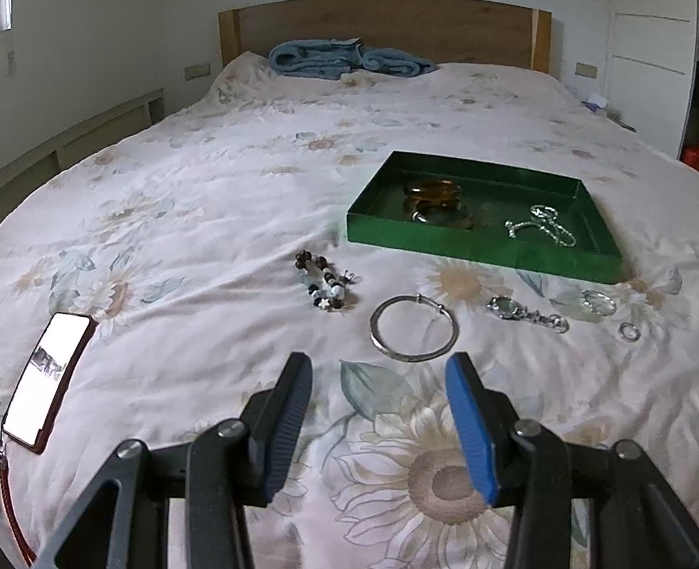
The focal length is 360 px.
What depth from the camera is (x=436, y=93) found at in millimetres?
1179

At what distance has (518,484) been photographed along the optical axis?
60 millimetres

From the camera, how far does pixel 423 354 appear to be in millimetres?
259

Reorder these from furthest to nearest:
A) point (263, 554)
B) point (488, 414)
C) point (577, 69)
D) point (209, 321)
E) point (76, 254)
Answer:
point (577, 69), point (76, 254), point (209, 321), point (263, 554), point (488, 414)

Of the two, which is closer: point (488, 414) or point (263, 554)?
point (488, 414)

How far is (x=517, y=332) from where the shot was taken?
265 mm

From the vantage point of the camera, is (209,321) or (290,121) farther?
(290,121)

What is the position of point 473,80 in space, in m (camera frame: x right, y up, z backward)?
(0.513, 0.861, -1.264)

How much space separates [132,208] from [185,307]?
0.304m

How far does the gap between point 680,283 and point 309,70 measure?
152.4 cm

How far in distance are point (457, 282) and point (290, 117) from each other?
798 millimetres

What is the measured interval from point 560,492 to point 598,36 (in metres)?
2.486

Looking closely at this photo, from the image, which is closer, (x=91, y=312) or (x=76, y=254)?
(x=91, y=312)

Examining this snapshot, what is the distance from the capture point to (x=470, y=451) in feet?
0.268

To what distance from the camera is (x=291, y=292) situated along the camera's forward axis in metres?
0.319

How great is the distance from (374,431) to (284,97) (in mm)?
1348

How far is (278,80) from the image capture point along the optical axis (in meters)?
1.338

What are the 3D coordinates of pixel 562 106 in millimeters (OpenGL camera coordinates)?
(815, 686, -1075)

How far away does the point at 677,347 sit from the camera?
0.218 meters

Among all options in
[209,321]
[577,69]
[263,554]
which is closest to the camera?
[263,554]

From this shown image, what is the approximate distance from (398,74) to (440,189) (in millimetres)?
1241

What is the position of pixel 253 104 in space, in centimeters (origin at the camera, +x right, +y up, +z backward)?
(-37.8, 67.7, -119.9)

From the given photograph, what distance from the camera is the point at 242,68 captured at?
53.93 inches
